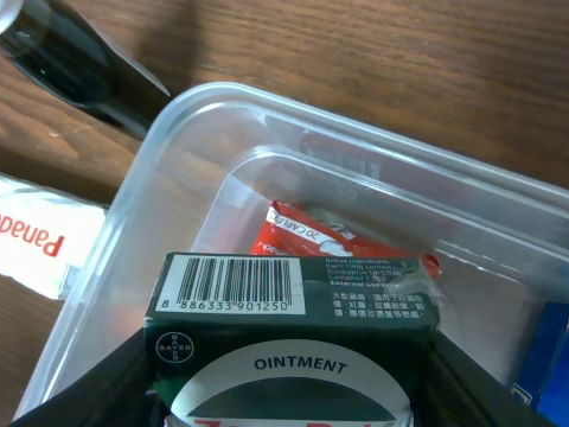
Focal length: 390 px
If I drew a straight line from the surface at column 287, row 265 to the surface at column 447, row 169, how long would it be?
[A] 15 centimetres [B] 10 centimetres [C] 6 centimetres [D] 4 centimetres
D

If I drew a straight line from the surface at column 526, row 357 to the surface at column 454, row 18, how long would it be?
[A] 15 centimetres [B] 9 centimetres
A

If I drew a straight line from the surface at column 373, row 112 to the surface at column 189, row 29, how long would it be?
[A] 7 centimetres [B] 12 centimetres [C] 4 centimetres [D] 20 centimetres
B

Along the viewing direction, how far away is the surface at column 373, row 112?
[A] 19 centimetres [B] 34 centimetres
A

